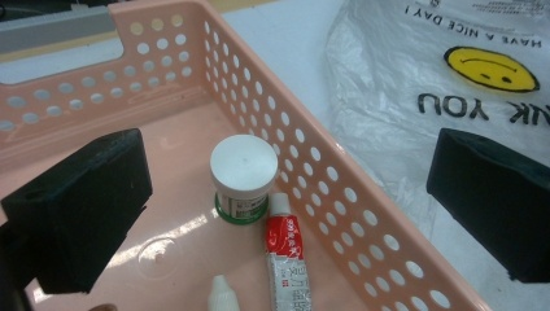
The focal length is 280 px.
distance from the white-capped jar located at column 243, row 158 to the red-and-white ointment tube located at column 291, row 294 (centimetres) ... 9
